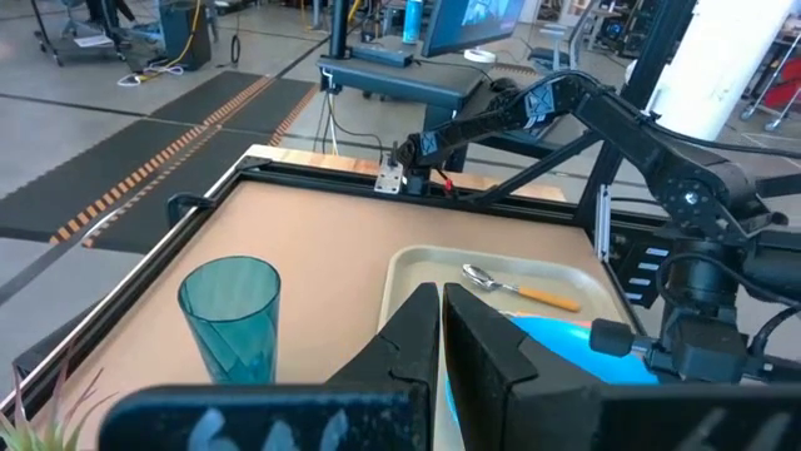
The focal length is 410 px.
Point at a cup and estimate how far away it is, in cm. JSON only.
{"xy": [229, 292], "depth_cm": 42.9}
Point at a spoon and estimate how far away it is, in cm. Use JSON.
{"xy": [473, 273], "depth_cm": 70.3}
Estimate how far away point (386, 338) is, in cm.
7.3
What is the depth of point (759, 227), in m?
0.367
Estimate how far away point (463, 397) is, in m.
0.081
